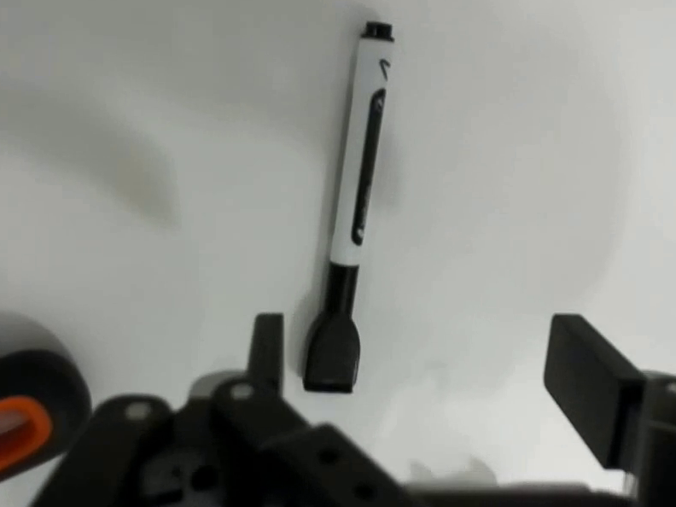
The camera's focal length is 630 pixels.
The z-distance from the camera to pixel (183, 274) is 0.210 m.
Of pixel (137, 400) and the marker @ (358, 158), the one sitting further away is the marker @ (358, 158).
The straight-line distance between the marker @ (358, 158) and pixel (210, 196) is 0.051 m.
Relative to the camera, pixel (210, 196) sits at a depth of 0.205 m.
The estimated depth of pixel (339, 2) from the camera is 0.198 m.
The distance between the camera and pixel (336, 193) comes out to 0.214 m.
Along the camera's viewing axis, pixel (14, 283) is 0.199 m out.
The camera sees pixel (344, 299) at a depth of 0.220 m.
